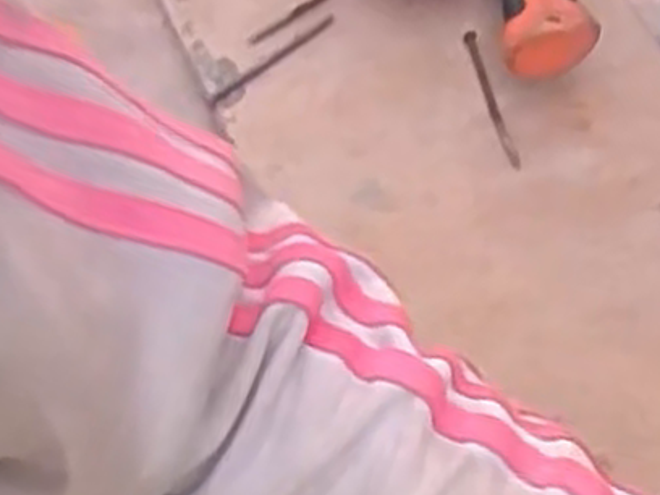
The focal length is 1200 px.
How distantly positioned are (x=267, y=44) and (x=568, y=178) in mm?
151

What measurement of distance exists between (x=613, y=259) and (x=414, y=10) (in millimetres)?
159

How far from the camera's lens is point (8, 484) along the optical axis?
14.18 inches

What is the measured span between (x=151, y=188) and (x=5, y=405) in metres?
0.068

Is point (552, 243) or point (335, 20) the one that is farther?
point (335, 20)

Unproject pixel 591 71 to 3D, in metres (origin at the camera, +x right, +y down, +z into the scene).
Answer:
(0.121, -0.082, 0.547)

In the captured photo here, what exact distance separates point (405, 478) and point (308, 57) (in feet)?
0.865

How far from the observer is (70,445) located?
12.19 inches

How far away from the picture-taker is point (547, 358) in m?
0.472

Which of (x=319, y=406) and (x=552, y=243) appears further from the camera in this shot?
(x=552, y=243)

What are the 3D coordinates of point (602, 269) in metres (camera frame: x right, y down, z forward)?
(0.113, 0.009, 0.491)

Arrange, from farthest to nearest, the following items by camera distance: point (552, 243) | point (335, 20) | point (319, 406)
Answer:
point (335, 20)
point (552, 243)
point (319, 406)

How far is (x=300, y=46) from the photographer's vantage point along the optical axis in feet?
1.840

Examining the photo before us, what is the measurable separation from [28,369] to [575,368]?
0.248m

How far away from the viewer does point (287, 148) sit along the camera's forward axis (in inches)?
20.57

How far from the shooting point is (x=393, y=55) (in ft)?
1.822

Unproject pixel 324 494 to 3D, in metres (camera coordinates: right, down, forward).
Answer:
(-0.001, 0.071, 0.350)

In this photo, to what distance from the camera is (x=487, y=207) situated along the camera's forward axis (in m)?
0.508

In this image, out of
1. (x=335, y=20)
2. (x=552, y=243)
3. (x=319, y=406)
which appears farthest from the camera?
(x=335, y=20)

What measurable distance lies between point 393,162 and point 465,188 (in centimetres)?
3.3

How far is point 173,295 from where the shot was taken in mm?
325

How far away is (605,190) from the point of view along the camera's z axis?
51.1 centimetres
